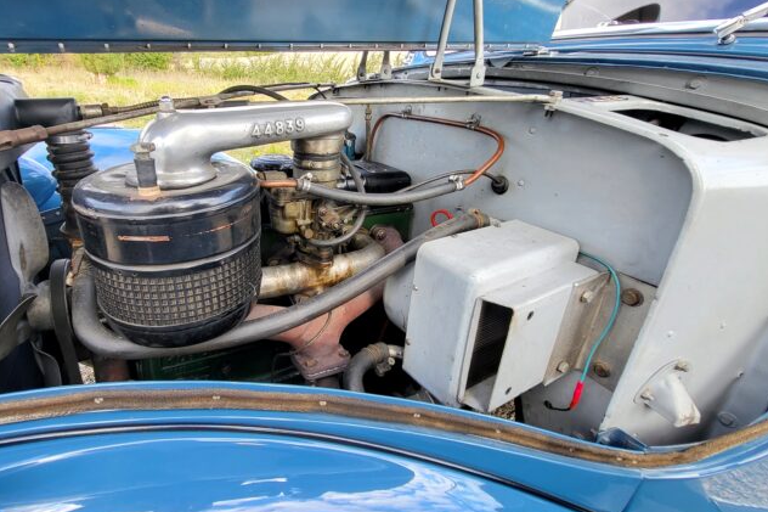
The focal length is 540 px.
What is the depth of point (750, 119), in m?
0.753
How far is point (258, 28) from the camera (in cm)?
71.7
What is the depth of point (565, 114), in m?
0.725
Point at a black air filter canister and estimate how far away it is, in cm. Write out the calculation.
Position in the image: (173, 253)
Edges: (80, 224), (258, 280)
Size in the image = sqrt((258 - 80)^2 + (280 - 224)^2) = 187 px
Real size: about 19.8 cm
Depth = focal length * real size / size in the image = 540 * 19.8 / 187 = 57.2 cm
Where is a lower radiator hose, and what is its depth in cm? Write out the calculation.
Position in the image: (250, 327)
Edges: (79, 338), (487, 221)
Size in the image = sqrt((487 - 79)^2 + (338 - 221)^2) = 424 px
Real size: about 57.0 cm
Depth = focal length * real size / size in the image = 540 * 57.0 / 424 = 72.6 cm
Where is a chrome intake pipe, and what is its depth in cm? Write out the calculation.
Position in the image: (229, 133)
Edges: (151, 150), (350, 111)
Size in the image = sqrt((350 - 151)^2 + (150 - 111)^2) = 203 px
Real size: about 22.3 cm
Depth = focal length * real size / size in the image = 540 * 22.3 / 203 = 59.3 cm
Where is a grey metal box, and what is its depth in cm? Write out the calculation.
Position in the image: (490, 310)
Edges: (432, 393), (546, 230)
Size in the image = sqrt((546 - 432)^2 + (393 - 230)^2) = 199 px
Real size: about 25.4 cm
Depth = focal length * real size / size in the image = 540 * 25.4 / 199 = 68.9 cm
